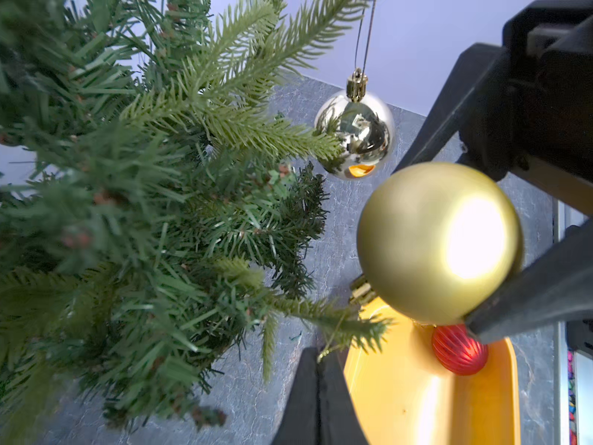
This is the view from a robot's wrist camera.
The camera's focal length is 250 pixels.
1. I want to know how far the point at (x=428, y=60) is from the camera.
499 mm, roughly.
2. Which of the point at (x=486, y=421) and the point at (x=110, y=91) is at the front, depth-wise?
Should be the point at (x=110, y=91).
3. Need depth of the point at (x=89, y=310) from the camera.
145 mm or so.
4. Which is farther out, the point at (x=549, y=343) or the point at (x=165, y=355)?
The point at (x=549, y=343), I'd say.
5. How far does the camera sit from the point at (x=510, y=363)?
About 248 mm from the camera.
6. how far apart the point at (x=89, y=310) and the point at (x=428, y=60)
I'd say 638 mm.
